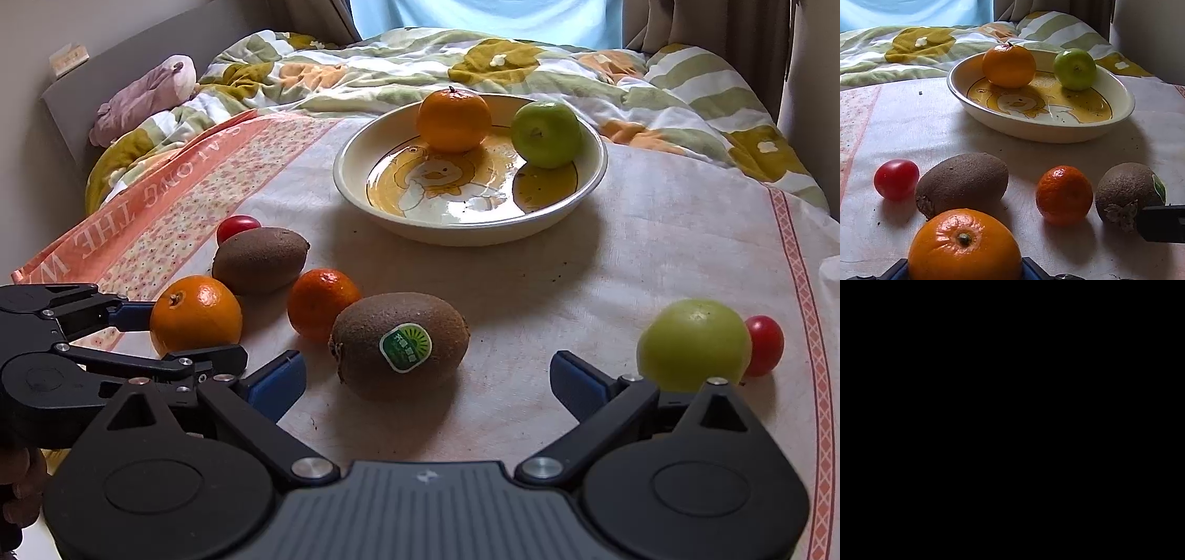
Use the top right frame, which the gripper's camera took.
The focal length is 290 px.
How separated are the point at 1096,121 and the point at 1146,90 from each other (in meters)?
0.172

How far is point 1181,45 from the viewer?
3.137 feet

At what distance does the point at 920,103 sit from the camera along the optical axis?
31.5cm

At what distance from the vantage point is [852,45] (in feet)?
3.343

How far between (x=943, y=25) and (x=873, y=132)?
4.443 feet

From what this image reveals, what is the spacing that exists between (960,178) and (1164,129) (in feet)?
0.867

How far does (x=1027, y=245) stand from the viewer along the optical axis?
17.3 cm

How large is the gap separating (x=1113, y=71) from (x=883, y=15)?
1.178 m

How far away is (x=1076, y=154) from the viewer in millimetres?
255

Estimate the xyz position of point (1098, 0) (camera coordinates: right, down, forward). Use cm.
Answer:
(46.8, -74.4, 133.7)

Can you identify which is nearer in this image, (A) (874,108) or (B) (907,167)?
(B) (907,167)

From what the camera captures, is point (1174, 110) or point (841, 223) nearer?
point (841, 223)

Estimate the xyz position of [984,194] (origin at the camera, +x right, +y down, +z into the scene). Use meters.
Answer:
(-0.017, 0.033, 0.173)

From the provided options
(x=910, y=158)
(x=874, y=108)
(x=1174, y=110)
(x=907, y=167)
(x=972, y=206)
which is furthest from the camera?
(x=1174, y=110)

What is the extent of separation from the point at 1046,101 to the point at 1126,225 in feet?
0.603

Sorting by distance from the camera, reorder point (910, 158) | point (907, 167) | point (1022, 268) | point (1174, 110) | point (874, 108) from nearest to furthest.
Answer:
point (1022, 268), point (907, 167), point (910, 158), point (874, 108), point (1174, 110)

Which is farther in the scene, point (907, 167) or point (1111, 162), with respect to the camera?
point (1111, 162)

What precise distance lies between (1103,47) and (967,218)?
1074 mm

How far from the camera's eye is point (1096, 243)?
0.178 metres

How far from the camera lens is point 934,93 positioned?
0.336 meters

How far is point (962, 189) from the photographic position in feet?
0.541

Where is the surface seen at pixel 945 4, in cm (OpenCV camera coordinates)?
(-32.7, -74.6, 140.4)

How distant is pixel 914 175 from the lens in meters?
0.197
